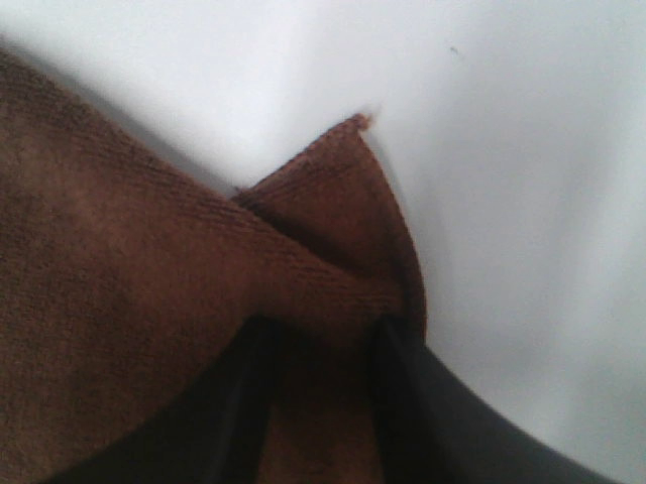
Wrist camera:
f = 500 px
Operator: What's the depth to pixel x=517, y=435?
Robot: 73 mm
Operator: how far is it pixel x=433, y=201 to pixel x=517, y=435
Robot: 69 mm
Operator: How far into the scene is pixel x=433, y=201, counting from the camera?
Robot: 132 mm
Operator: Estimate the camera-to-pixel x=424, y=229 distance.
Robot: 132 mm
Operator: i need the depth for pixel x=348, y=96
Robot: 127 mm
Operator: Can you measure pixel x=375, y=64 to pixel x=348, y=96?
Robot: 11 mm
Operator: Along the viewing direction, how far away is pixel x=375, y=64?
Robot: 127 mm
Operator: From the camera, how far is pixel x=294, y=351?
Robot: 121 mm
